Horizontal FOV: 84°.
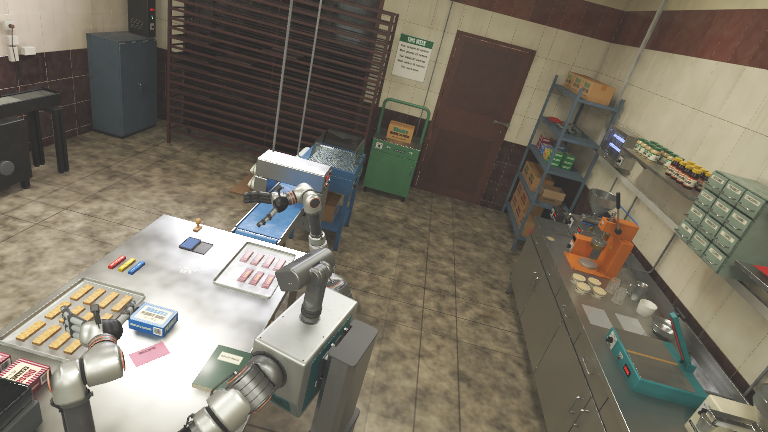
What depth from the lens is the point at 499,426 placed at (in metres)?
2.837

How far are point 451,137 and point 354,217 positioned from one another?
72.63 inches

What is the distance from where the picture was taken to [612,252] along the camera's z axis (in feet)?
10.372

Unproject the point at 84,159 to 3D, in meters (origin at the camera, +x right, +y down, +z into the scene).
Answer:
(-3.277, -0.618, 4.697)

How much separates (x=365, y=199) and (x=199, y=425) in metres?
4.447

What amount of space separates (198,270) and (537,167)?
4.537 m

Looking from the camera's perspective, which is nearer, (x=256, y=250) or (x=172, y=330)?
(x=172, y=330)

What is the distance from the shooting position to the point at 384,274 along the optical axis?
13.409 ft

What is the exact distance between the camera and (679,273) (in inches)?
114.28

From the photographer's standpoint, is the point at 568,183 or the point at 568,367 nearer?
the point at 568,367

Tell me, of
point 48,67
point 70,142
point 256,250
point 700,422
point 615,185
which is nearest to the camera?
point 700,422

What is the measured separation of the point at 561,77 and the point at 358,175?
2993 millimetres

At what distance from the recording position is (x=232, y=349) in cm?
177.0

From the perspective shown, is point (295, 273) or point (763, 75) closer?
point (295, 273)

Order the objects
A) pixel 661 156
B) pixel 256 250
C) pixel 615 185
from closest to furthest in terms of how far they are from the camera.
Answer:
pixel 256 250
pixel 661 156
pixel 615 185

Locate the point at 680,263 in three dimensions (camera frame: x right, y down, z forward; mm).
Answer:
(2017, 323, 2920)

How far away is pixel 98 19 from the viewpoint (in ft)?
16.386

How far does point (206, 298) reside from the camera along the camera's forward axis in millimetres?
2027

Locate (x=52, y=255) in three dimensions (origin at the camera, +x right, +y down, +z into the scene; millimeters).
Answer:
(-2528, 301, 3274)

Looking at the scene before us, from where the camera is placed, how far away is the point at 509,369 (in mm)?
3338

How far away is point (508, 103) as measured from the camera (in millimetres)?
5518

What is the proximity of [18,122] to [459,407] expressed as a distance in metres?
4.268

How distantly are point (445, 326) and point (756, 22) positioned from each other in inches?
119.53
